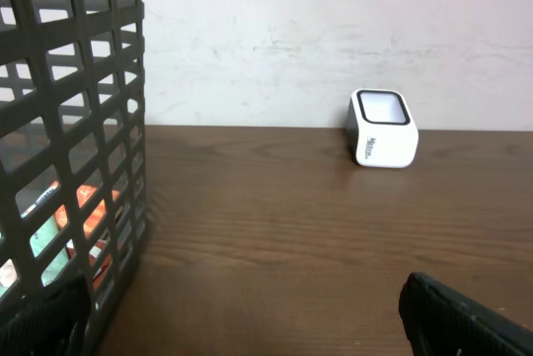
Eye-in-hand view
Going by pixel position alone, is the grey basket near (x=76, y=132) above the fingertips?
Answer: Yes.
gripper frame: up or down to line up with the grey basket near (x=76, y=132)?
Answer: Up.
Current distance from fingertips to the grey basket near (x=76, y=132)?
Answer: 0.120 metres.
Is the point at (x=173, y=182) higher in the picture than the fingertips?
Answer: Yes.
